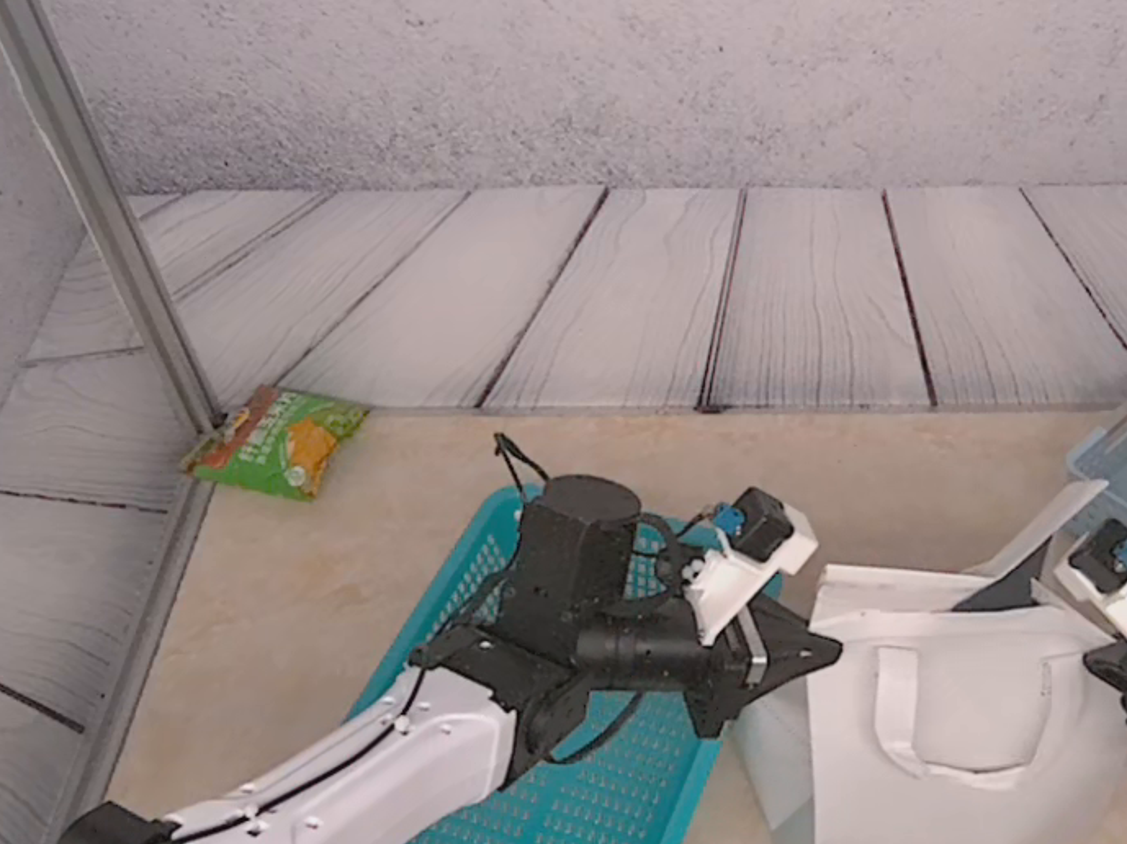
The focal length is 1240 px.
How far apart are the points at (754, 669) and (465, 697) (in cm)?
17.6
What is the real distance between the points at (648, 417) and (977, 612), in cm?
54.5
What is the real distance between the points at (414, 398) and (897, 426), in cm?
49.4
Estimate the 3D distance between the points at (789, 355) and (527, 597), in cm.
60.5
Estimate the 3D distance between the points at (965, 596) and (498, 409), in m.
0.645
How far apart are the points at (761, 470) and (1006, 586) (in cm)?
45.6
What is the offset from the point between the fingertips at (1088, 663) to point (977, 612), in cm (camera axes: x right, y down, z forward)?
-7.6, -3.5, -1.7
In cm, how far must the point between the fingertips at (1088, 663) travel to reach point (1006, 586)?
8.7
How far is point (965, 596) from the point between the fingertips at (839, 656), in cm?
8.9
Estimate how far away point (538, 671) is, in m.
0.657
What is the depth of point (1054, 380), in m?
1.251
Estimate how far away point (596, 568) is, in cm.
68.5
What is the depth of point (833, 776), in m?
0.817
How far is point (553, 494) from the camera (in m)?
0.691
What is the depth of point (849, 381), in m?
1.250
